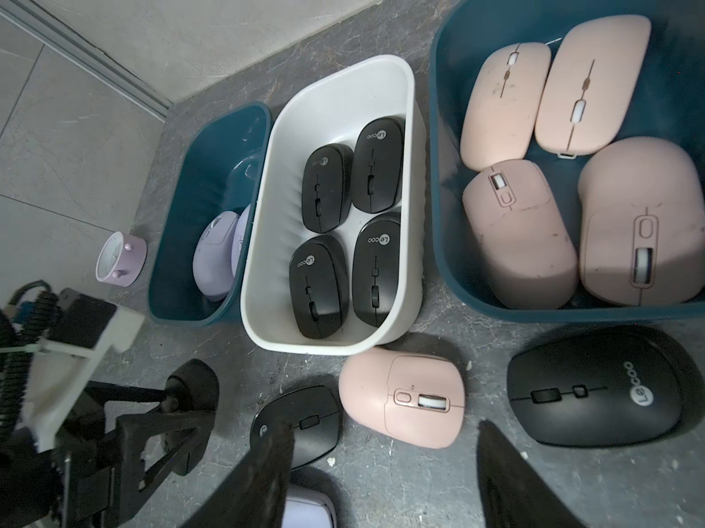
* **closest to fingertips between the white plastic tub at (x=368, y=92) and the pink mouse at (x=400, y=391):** pink mouse
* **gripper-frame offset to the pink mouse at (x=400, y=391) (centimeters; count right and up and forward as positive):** [0.9, -8.1, 8.8]
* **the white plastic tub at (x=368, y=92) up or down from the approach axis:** up
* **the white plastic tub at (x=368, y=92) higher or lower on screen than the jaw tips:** higher
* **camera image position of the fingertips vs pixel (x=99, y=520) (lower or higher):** higher
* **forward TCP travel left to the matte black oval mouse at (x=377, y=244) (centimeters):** 16.9
